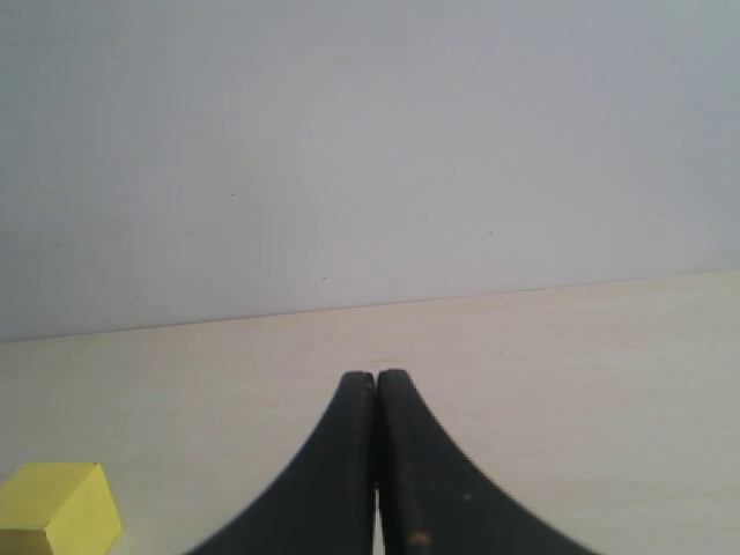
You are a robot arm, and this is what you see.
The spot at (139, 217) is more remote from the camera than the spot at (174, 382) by 10 centimeters.
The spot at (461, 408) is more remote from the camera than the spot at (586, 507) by 10 centimeters.
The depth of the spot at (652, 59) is 61 centimeters.
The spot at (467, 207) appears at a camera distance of 66 centimeters.
